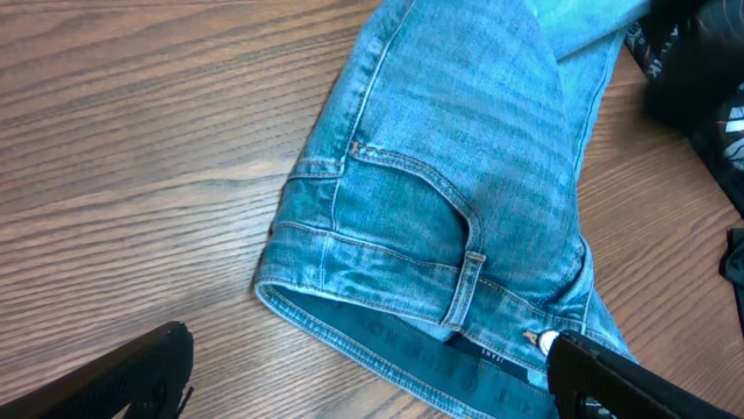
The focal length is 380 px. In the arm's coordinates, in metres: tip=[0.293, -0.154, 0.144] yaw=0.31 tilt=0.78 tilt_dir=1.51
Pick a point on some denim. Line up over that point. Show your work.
Denim: at (424, 265)
Where the gripper would land: (290, 323)
Gap right in the image ≈ 0.076 m
Gap up in the image ≈ 0.035 m
Image right, in the arm's axes = (cos(yaw), sin(yaw)) = (cos(0.31), sin(0.31)) = (0.952, 0.305)
Image up, in the arm's axes = (-sin(yaw), cos(yaw)) = (-0.305, 0.952)
Move = gap right × image right + gap up × image up = 0.076 × (0.952, 0.305) + 0.035 × (-0.305, 0.952) = (0.062, 0.057) m
Target = tip + move = (0.293, -0.154) + (0.062, 0.057) = (0.355, -0.097) m
Distance to move = √(0.062² + 0.057²) = 0.084 m
Lined up to begin with (within 0.02 m)? 0.084 ≥ 0.02, so no
